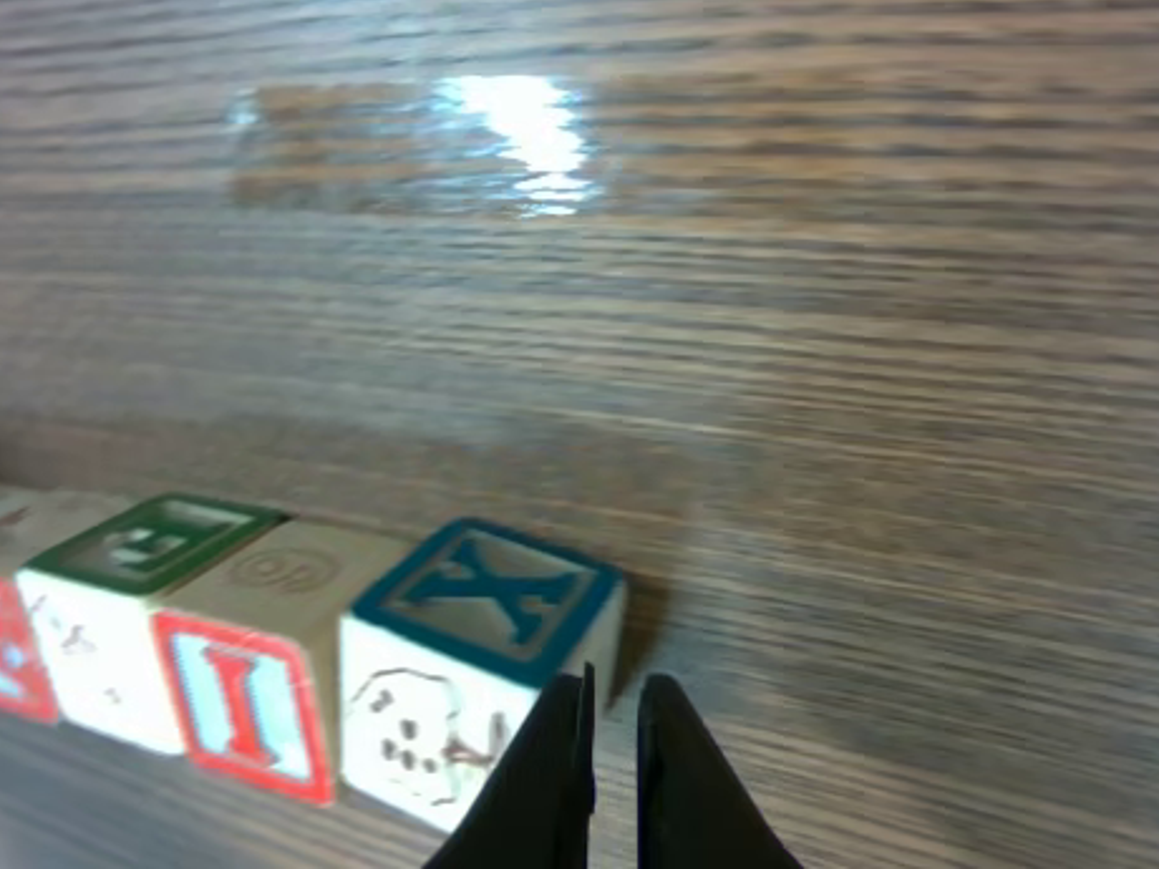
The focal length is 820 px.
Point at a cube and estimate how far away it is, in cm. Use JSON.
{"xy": [490, 615], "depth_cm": 10.9}
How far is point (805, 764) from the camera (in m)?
0.121
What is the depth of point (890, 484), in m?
0.103
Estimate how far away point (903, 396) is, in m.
0.099
